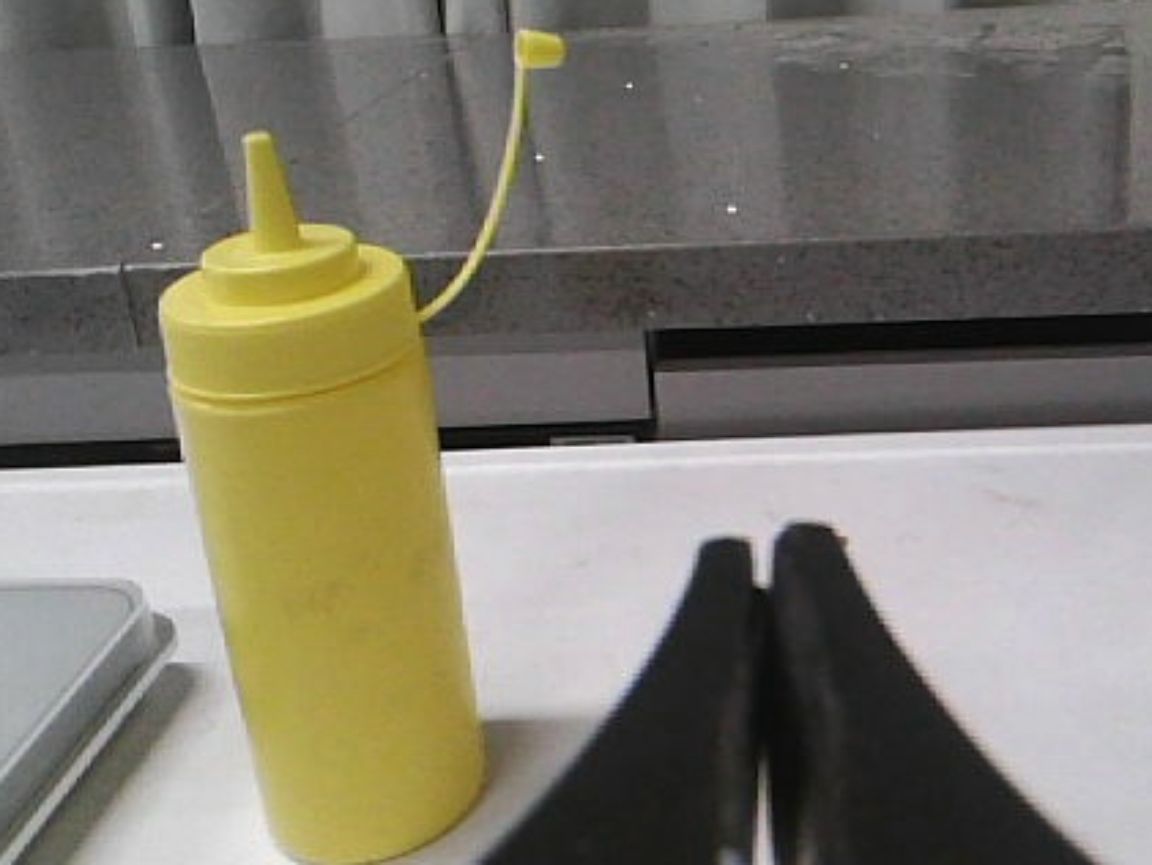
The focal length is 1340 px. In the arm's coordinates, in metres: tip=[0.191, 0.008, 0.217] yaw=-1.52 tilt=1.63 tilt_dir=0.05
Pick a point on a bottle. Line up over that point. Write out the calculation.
Bottle: at (324, 557)
Spot straight below the gripper: below the image
Offset right in the image ≈ -0.126 m
Offset up in the image ≈ 0.206 m
Image right, in the arm's axes = (cos(yaw), sin(yaw)) = (cos(-1.52), sin(-1.52)) = (0.051, -0.999)
Image up, in the arm's axes = (-sin(yaw), cos(yaw)) = (0.999, 0.051)
Move = offset right · image right + offset up · image up = -0.126 · (0.051, -0.999) + 0.206 · (0.999, 0.051) = (0.199, 0.136) m
Target = tip + move = (0.191, 0.008) + (0.199, 0.136) = (0.390, 0.144) m
Length of the move = √(0.199² + 0.136²) = 0.241 m
Lined up already (within 0.02 m)? 0.241 ≥ 0.02, so no
